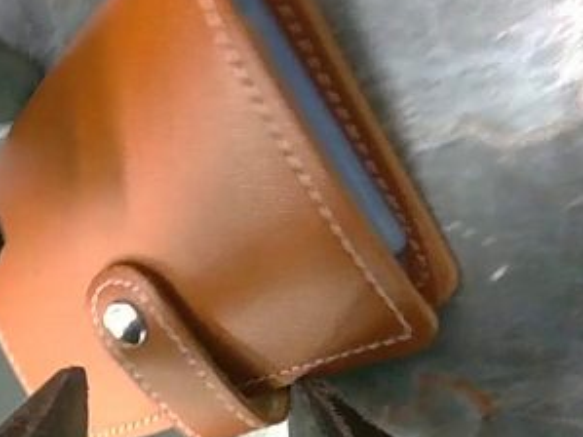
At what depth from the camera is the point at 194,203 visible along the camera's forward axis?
127 millimetres

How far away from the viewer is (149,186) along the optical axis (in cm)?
13.2

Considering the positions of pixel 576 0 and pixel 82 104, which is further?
pixel 82 104

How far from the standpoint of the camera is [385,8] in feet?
0.382

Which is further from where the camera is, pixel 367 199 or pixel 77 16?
pixel 77 16

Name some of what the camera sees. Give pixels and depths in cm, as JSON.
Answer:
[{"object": "pale blue card", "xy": [312, 108], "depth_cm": 11.7}]

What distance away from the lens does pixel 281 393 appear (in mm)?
143

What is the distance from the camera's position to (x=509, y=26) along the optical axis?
0.106m

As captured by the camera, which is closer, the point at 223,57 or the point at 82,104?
the point at 223,57

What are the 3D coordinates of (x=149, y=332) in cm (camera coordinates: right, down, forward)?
(-2.7, 2.1, 14.0)

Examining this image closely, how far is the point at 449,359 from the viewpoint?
0.127m

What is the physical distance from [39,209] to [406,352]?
80 millimetres

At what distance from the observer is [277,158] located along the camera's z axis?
0.380ft

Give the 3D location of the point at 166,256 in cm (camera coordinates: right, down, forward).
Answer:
(-2.2, 0.7, 13.5)

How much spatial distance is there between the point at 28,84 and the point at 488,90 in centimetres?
10.6

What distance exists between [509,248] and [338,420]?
35 mm

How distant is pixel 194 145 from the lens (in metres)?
0.123

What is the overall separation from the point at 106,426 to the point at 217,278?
0.058m
